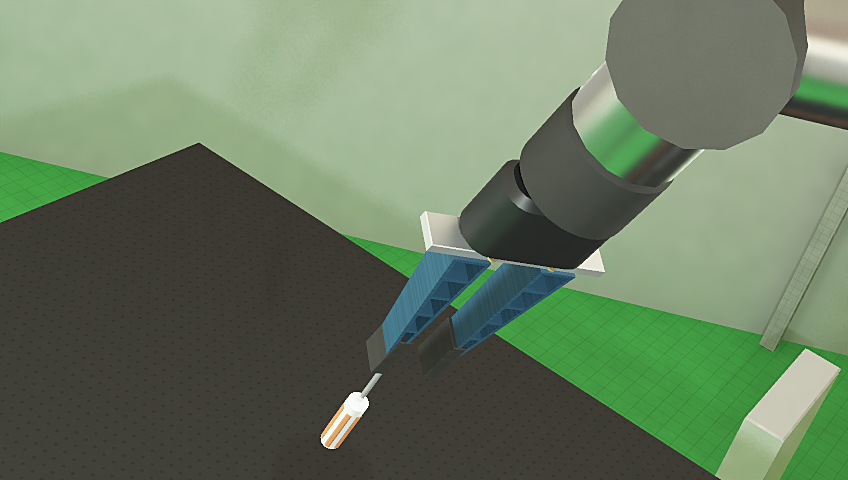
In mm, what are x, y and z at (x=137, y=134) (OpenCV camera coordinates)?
(-680, -250, 3025)

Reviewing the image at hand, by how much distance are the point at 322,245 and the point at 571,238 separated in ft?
2.837

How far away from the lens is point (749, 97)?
0.471 meters

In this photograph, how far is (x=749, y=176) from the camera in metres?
2.975

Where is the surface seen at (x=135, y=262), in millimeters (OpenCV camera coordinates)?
(-302, 24, 1333)

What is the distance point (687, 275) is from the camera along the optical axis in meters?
3.141

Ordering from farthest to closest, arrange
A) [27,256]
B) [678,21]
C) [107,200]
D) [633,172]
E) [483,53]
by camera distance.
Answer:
[483,53] > [107,200] > [27,256] > [633,172] > [678,21]

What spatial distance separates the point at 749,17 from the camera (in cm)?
45.9

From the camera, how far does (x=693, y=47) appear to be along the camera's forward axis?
474 millimetres

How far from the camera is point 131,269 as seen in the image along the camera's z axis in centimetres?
132.2

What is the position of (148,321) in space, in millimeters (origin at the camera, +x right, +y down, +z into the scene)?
(-273, 81, 1262)

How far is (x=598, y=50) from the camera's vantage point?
282.5 cm

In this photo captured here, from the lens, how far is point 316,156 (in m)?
3.025

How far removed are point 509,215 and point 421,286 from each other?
0.269 feet

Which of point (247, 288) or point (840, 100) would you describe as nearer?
point (840, 100)

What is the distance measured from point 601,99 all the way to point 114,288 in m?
0.863

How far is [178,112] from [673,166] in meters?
2.558

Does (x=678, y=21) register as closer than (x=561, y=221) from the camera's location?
Yes

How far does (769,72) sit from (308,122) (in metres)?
2.552

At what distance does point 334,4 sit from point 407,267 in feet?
2.198

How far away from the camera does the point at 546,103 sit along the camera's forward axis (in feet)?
9.535

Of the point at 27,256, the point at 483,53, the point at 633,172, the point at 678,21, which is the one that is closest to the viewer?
the point at 678,21
